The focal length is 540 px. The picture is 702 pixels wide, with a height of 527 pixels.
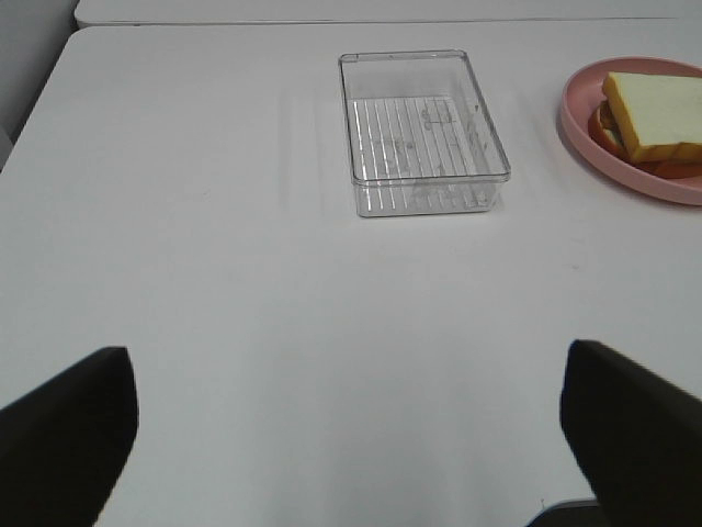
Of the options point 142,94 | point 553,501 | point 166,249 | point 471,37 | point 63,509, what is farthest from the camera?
point 471,37

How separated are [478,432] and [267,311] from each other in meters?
0.174

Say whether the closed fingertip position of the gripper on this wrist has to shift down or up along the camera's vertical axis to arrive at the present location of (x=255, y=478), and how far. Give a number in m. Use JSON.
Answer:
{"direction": "down", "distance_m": 0.116}

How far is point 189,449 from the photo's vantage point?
34.7cm

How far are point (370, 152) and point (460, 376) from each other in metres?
0.246

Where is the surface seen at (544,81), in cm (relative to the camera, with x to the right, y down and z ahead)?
(22.1, -17.8, 61.6)

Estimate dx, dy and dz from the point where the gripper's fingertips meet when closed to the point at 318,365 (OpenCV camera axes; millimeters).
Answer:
(-22, 58, 266)

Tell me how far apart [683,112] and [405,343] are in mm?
355

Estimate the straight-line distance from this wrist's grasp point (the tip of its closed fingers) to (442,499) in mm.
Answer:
251

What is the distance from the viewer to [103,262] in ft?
1.447

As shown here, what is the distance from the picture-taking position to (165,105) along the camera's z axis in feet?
1.886

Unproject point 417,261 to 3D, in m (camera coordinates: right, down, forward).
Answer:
(0.057, 0.019, 0.450)

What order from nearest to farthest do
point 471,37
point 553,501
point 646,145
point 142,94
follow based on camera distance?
point 553,501 < point 646,145 < point 142,94 < point 471,37

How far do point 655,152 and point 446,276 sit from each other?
23.1 cm

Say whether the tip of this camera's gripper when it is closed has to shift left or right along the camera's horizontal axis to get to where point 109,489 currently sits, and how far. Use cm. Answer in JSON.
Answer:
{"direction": "left", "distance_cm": 4.8}

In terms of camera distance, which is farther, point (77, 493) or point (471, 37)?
point (471, 37)

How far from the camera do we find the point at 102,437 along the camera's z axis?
10.5 cm

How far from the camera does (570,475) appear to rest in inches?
13.45

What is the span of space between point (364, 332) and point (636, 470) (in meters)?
0.313

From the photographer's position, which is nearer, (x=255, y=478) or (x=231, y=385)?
(x=255, y=478)

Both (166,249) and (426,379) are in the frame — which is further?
(166,249)

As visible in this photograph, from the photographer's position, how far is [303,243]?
0.460 metres

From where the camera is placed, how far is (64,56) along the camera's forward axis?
0.629 m

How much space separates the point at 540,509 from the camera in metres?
0.329

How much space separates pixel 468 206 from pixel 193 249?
24.2cm

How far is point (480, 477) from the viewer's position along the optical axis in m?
0.340

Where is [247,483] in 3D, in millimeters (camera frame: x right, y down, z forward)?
(-62, 149, 334)
